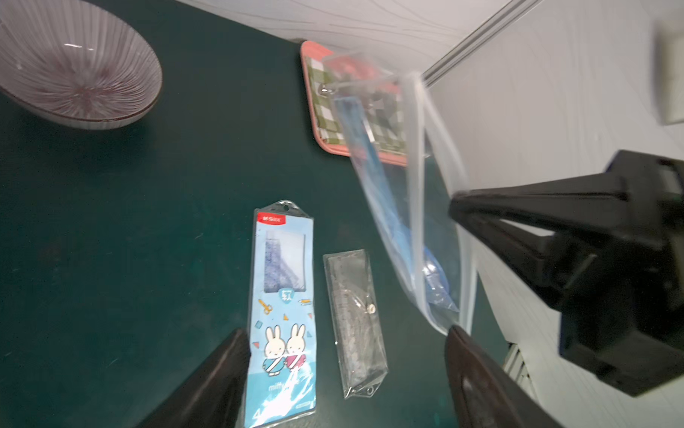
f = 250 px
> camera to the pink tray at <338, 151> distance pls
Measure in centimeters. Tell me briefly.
From the lens, the pink tray at <338, 151> is about 43.8 cm away.
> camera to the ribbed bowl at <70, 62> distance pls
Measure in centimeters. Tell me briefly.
From the lens, the ribbed bowl at <70, 62> is about 22.8 cm away.
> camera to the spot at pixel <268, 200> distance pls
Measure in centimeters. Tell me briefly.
From the lens, the spot at pixel <268, 200> is about 34.1 cm away.
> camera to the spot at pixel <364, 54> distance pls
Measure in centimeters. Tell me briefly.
From the lens, the spot at pixel <364, 54> is about 57.5 cm away.
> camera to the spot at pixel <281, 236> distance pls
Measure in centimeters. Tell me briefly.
From the lens, the spot at pixel <281, 236> is about 33.5 cm away.
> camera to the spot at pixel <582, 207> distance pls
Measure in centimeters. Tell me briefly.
From the lens, the spot at pixel <582, 207> is about 11.8 cm away.
